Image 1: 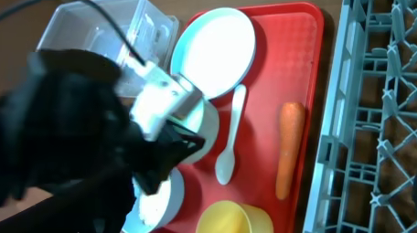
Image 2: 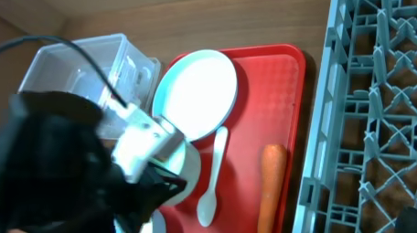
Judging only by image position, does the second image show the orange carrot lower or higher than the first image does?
Lower.
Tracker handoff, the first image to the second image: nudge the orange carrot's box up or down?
Down.
